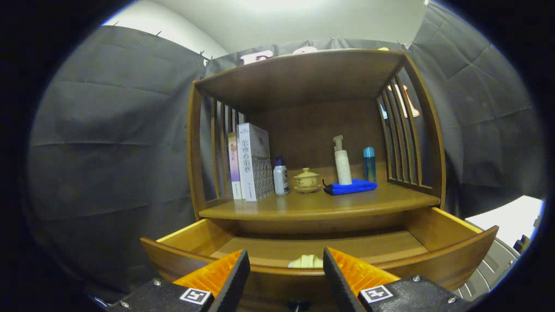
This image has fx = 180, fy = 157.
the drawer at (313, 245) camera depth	0.33 metres
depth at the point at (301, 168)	0.61 metres
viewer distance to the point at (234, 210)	0.35 metres
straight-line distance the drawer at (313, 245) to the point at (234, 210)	0.19 metres
